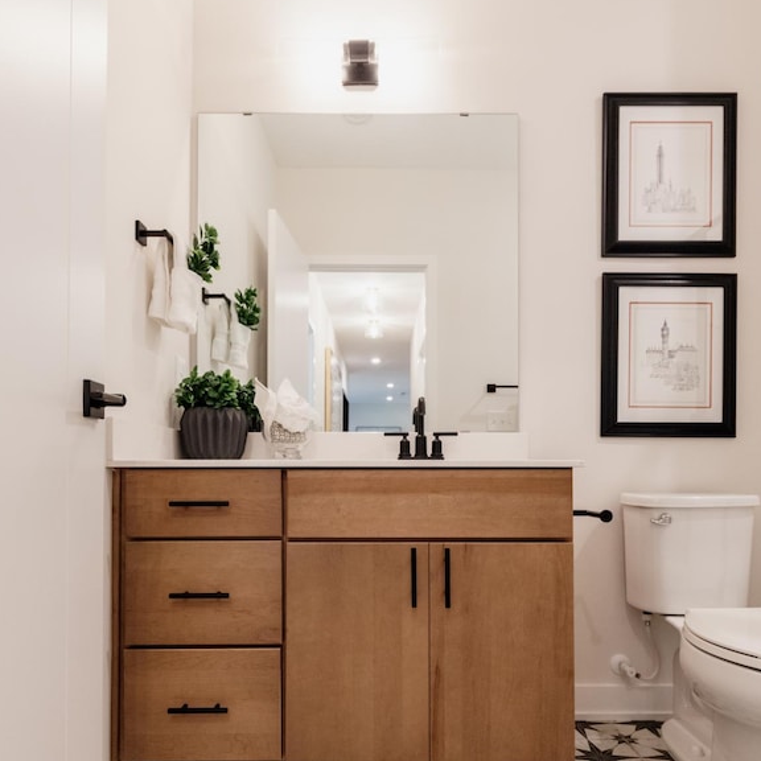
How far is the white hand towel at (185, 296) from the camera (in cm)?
194.9
